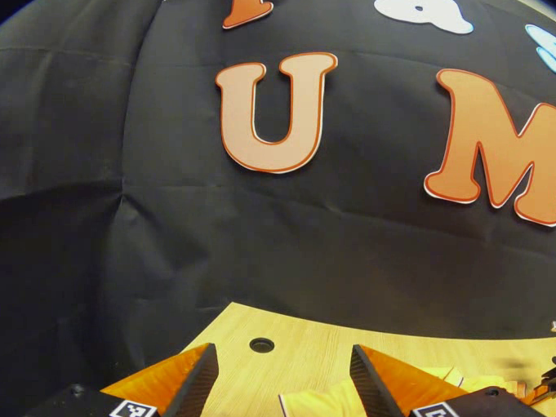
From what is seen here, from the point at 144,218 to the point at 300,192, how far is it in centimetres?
42.6

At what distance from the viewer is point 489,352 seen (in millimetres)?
380

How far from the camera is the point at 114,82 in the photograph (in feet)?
1.742

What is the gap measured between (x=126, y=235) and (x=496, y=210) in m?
0.909

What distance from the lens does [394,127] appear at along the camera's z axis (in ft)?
1.433

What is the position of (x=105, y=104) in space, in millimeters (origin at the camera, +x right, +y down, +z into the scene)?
(-452, -328, 531)

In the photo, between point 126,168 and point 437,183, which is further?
point 126,168

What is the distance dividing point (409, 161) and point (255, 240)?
1.270ft

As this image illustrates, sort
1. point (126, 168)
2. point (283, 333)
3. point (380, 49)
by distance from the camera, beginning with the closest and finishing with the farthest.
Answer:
point (380, 49)
point (283, 333)
point (126, 168)

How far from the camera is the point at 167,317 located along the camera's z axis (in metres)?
0.673

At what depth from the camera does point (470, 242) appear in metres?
0.440

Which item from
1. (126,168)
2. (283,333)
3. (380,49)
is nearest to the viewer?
(380,49)

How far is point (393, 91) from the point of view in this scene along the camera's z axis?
417mm

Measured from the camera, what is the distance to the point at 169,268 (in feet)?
2.157

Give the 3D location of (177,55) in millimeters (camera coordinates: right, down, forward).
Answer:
(-262, -467, 538)

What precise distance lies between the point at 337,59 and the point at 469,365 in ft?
2.583

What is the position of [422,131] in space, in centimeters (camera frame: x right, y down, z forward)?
(26.6, -17.2, 41.9)

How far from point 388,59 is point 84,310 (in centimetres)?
99.7

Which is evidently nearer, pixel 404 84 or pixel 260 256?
pixel 404 84

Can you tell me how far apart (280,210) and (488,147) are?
18.50 inches

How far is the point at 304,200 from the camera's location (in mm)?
542

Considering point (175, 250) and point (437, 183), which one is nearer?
point (437, 183)

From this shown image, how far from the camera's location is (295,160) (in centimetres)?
52.6
